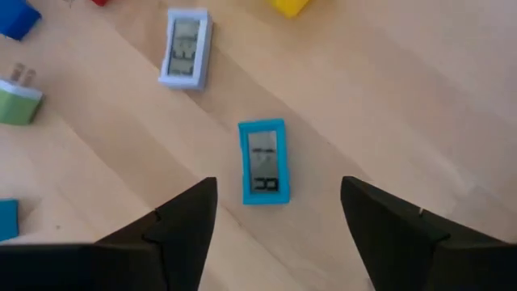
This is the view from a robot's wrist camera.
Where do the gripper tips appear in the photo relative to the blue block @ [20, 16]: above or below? below
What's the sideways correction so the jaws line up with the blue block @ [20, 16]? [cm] left: 22
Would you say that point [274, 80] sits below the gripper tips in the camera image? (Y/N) N
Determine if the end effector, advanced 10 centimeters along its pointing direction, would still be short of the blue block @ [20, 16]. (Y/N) Y
